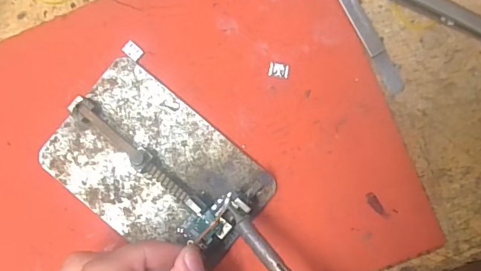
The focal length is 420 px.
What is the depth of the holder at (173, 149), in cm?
23.0
